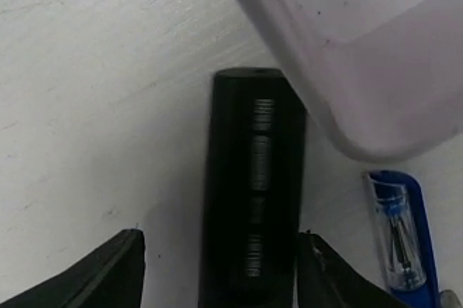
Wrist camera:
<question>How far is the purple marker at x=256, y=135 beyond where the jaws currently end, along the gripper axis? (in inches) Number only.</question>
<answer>0.5</answer>
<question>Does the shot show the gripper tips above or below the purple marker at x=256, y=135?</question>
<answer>Below.</answer>
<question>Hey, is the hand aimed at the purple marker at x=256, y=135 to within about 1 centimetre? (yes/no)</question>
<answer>No.</answer>
